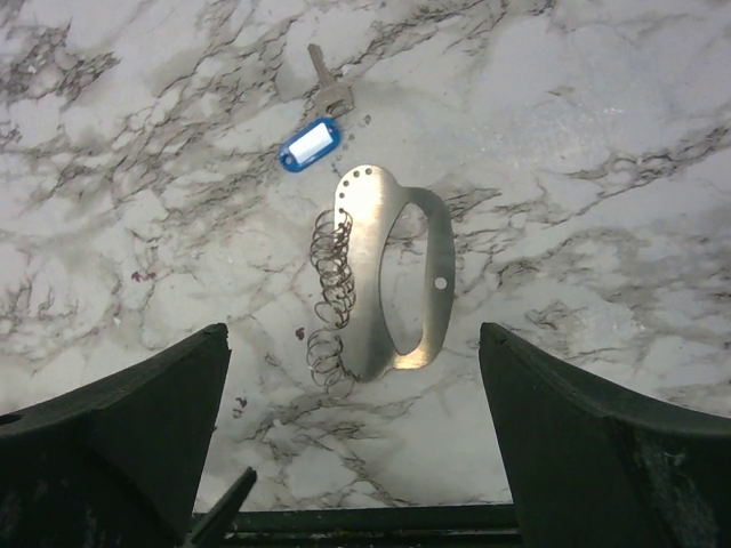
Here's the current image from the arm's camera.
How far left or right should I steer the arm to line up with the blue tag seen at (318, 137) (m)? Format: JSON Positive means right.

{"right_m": -0.028}

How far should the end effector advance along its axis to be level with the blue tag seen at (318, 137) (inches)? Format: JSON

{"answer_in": 7.4}

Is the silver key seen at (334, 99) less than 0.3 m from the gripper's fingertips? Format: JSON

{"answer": true}

